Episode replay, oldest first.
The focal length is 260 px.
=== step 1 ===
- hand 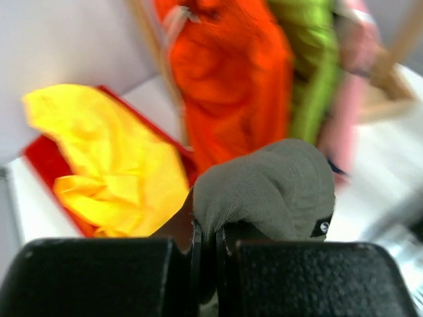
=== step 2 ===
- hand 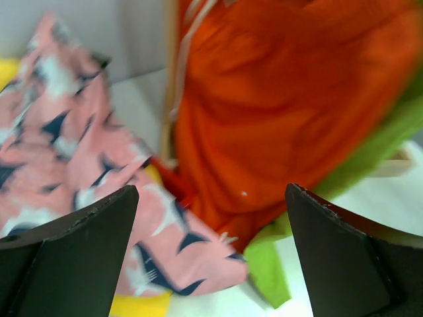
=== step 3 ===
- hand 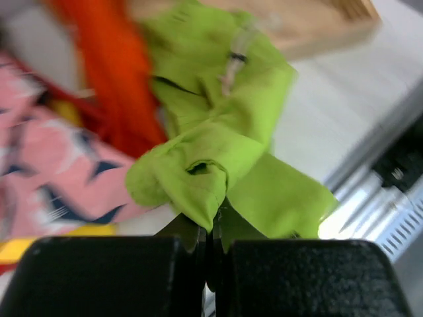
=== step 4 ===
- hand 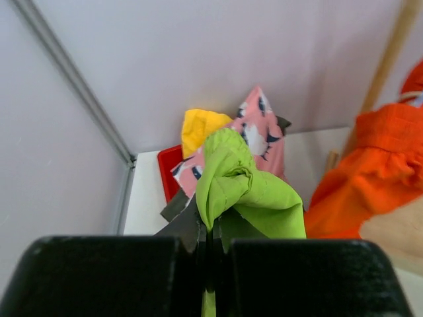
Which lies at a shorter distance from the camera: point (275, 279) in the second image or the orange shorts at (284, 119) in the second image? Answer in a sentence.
That's the orange shorts at (284, 119) in the second image.
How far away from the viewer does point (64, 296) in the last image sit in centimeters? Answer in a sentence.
It's roughly 2.9 centimetres from the lens.
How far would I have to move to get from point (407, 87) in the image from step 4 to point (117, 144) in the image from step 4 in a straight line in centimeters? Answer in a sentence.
My estimate is 71.9 centimetres.
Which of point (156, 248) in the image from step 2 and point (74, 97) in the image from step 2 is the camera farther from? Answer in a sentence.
Point (74, 97) in the image from step 2 is farther.
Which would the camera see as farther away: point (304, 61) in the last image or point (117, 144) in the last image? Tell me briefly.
Point (117, 144) in the last image.
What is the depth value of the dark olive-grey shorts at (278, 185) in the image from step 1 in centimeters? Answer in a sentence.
Its depth is about 11.0 centimetres.
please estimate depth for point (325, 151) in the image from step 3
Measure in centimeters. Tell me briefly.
Approximately 45.4 centimetres.
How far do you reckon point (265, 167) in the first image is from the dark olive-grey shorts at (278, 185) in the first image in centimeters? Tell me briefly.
Roughly 1.0 centimetres in a straight line.
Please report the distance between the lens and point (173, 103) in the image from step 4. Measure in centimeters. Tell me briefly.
About 70.1 centimetres.
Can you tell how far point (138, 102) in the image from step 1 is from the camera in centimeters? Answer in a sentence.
It's about 79.6 centimetres away.
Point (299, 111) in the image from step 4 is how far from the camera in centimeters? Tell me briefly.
Depth: 73.4 centimetres.
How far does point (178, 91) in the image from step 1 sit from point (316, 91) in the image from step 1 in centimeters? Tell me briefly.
About 29.5 centimetres apart.
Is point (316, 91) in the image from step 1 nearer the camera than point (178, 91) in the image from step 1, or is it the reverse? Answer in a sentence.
The closer one is point (316, 91) in the image from step 1.
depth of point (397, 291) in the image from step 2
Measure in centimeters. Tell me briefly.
Approximately 6.1 centimetres.
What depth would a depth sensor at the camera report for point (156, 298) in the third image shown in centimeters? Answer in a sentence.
It's about 2.9 centimetres away.
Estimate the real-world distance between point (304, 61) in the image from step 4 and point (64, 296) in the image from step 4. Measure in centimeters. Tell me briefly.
Roughly 67.6 centimetres.
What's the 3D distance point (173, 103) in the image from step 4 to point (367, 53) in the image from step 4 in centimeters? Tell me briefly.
~49.1 centimetres
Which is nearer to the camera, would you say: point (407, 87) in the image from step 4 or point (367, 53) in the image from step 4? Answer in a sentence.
That's point (407, 87) in the image from step 4.
